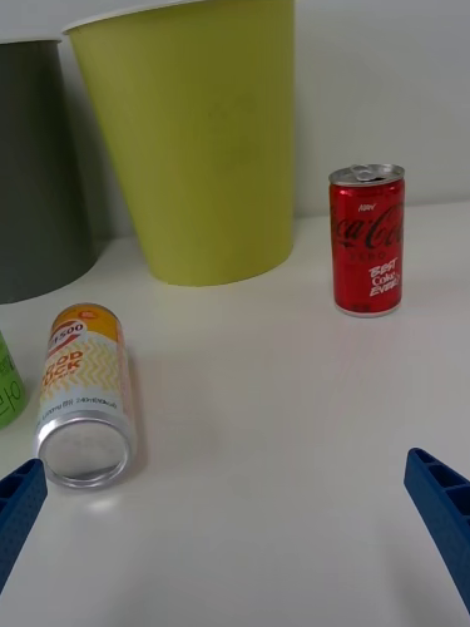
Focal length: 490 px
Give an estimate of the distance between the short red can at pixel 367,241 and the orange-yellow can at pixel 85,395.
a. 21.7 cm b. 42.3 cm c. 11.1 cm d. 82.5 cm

a. 21.7 cm

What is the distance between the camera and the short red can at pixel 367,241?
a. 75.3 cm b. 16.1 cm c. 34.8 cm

c. 34.8 cm

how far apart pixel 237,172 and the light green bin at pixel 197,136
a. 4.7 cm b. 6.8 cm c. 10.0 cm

a. 4.7 cm

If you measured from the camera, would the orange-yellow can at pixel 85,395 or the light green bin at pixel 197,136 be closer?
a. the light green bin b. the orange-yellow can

b. the orange-yellow can

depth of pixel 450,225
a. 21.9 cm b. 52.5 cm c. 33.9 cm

b. 52.5 cm

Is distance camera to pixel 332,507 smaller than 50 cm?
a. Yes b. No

a. Yes

